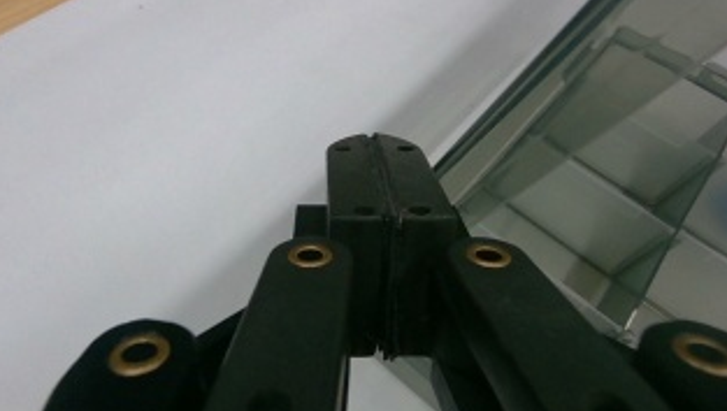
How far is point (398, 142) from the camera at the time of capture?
0.404 feet

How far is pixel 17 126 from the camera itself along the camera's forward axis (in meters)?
0.221

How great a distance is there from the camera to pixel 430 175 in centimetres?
10.2

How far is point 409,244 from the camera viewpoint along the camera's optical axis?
8.7 centimetres

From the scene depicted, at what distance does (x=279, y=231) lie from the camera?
0.213 m

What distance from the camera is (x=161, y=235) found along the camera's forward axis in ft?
0.670

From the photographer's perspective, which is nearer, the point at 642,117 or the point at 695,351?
the point at 695,351

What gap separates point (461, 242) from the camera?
0.084 meters

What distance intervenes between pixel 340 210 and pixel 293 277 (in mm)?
19

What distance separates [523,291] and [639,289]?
0.129 m

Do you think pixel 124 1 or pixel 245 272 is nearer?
pixel 245 272

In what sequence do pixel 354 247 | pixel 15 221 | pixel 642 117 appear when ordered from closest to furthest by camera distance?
pixel 354 247, pixel 15 221, pixel 642 117

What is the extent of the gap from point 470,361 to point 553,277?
15.6cm

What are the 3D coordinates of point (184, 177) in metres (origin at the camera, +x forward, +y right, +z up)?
(0.220, -0.080, 0.012)

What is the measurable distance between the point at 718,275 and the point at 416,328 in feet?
0.501

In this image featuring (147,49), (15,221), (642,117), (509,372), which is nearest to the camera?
(509,372)

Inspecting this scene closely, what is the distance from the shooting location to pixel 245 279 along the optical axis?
200 millimetres

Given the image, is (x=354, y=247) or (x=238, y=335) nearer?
(x=238, y=335)

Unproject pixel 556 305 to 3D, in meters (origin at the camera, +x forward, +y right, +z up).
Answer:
(0.069, 0.026, -0.013)

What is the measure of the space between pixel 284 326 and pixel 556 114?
197 mm

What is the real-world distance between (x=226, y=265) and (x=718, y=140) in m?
0.210

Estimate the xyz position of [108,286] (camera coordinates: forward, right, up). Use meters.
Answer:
(0.190, -0.099, -0.032)

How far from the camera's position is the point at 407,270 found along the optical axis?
8.8cm
